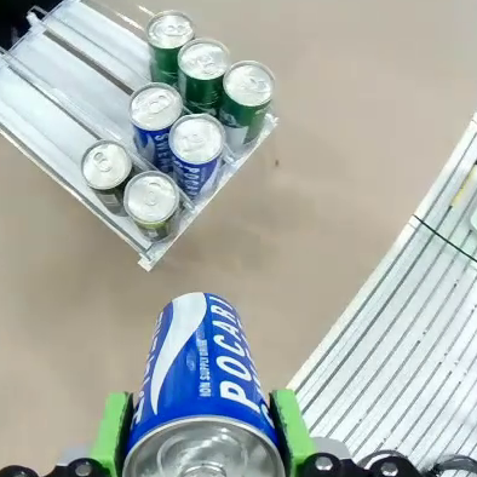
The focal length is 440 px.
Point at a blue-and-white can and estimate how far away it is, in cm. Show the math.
Position in the image: (197, 137)
Opposite edges: (172, 156), (220, 156)
Size in the image = 220 - 172 = 48 px
True size ≈ 4.5 cm
Depth = focal length × true size / size in the image = 440 × 4.5 / 48 = 41.2 cm
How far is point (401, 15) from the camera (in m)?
0.569
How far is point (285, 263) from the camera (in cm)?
53.1
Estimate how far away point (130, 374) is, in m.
0.514
